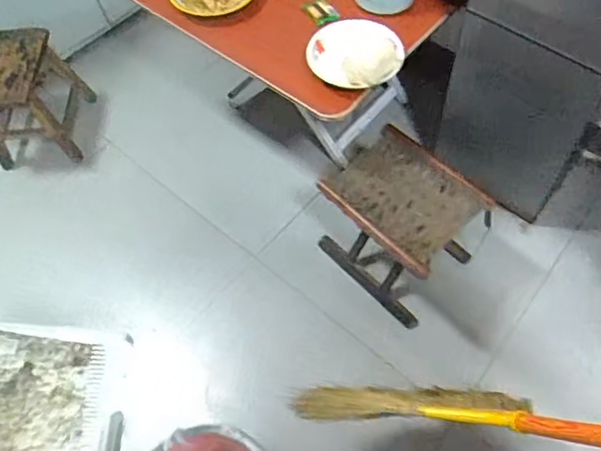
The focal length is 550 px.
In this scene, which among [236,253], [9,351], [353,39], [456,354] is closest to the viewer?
[9,351]

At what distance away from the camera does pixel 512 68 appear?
1.306 metres

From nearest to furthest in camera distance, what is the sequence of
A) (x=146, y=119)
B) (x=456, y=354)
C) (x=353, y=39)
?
(x=353, y=39), (x=456, y=354), (x=146, y=119)

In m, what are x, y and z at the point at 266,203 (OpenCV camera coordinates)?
(-0.089, -0.060, 1.457)

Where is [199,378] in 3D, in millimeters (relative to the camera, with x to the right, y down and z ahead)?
(-222, 334, 1276)

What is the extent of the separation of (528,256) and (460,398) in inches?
18.62

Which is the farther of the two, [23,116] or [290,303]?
[23,116]

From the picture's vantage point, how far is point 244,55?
1.105 m

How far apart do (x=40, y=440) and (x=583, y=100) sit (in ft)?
4.469

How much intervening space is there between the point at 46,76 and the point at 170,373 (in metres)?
0.923

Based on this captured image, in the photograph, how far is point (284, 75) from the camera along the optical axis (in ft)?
3.482

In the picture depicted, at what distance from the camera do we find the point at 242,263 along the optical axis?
55.03 inches

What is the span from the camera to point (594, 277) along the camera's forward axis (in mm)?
1306

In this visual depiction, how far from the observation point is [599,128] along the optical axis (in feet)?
4.519

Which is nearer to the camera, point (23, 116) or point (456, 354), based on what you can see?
point (456, 354)

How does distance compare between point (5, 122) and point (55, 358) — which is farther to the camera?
point (5, 122)

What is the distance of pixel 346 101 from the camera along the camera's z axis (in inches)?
40.33

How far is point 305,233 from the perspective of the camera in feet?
4.627

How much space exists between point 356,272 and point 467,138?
53.2 centimetres

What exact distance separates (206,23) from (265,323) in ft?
2.274

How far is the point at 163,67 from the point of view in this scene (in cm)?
165.3

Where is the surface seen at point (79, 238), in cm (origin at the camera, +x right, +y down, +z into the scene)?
(-56.8, 2.7, 146.7)

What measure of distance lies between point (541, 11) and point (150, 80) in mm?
1118
